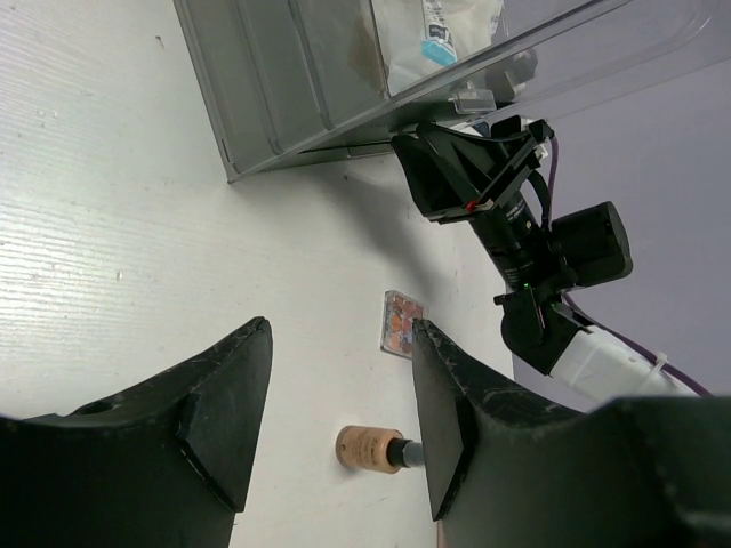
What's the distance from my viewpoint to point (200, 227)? 33.0cm
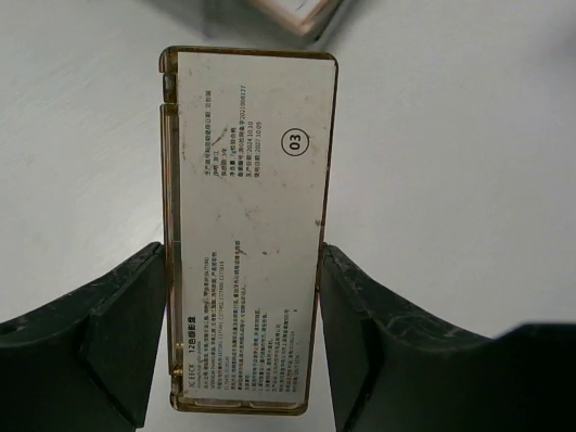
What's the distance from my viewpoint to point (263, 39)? 33.1cm
